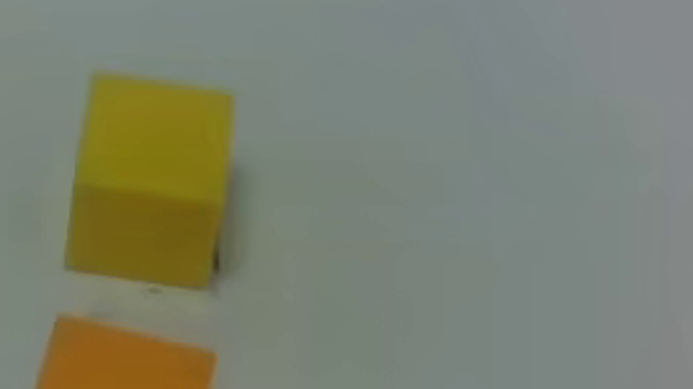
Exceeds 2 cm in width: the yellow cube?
Yes
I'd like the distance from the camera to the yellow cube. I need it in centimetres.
41.2 cm
